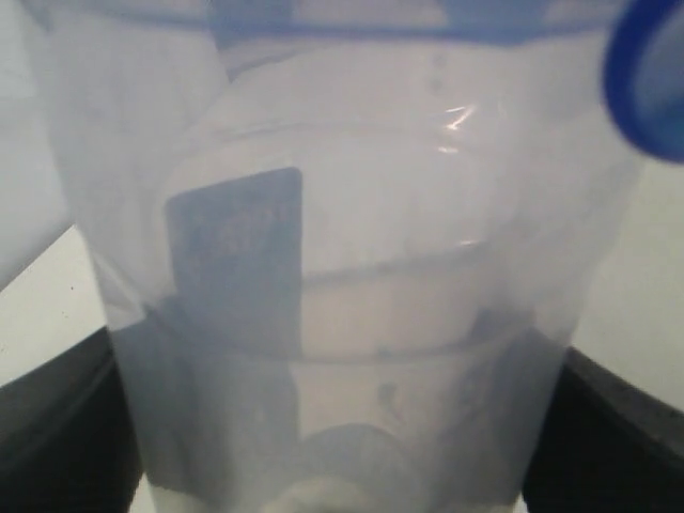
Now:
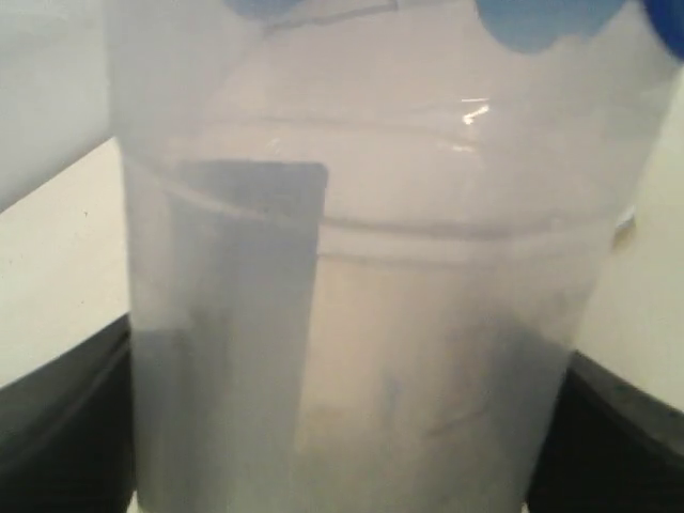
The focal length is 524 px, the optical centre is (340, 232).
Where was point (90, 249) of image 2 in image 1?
[79, 320]
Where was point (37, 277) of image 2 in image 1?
[31, 357]
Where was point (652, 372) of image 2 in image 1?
[637, 363]
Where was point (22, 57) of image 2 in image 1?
out of view
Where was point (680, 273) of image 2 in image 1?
[656, 254]
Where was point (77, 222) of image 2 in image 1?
[66, 295]
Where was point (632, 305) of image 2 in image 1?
[611, 295]
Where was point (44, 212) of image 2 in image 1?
[34, 289]
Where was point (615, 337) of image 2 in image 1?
[597, 331]
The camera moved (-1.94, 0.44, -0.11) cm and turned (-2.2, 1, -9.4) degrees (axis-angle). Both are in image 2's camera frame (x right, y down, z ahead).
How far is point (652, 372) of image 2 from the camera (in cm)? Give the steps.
In image 1: (637, 363)
Lens distortion: small
Corrected for the turn = (637, 363) rotated by (2.2, -1, 9.4) degrees = (599, 386)
Disparity in x = 599 - 652 = -53 px
Pixels from centre = 599 - 340 = 259 px
Depth = (focal length * move right - pixels from centre * move ahead) / disparity = (524 * (-1.94) - 259 * (-0.11)) / (-53) = (-1016.56 - (-28.49)) / (-53) = -988.07 / (-53) = 18.6 cm
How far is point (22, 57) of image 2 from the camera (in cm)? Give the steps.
In image 1: out of view, so can't triangulate
Estimated depth ~ 48.2 cm
